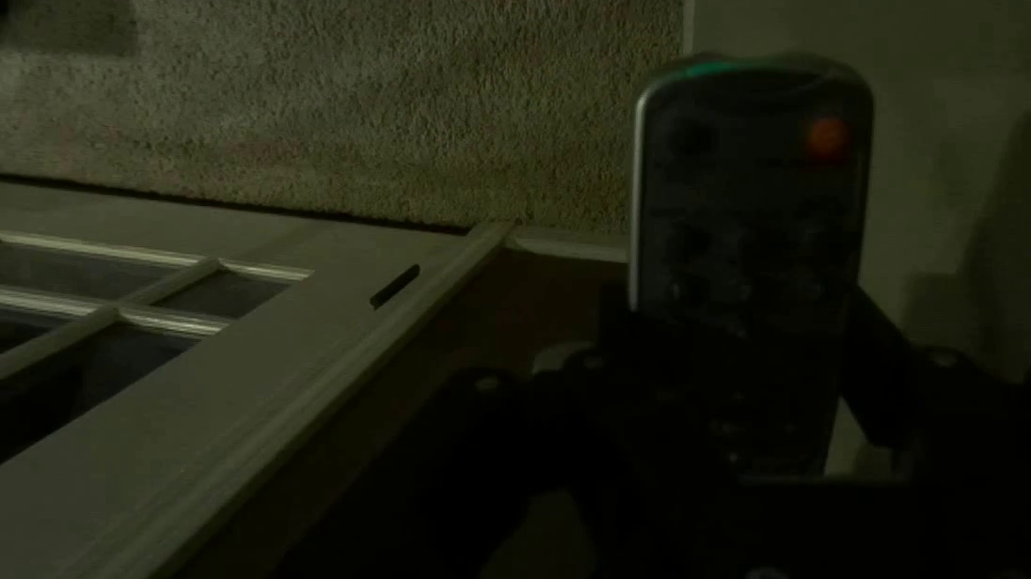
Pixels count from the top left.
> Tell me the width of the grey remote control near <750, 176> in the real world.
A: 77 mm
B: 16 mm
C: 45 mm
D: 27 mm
C
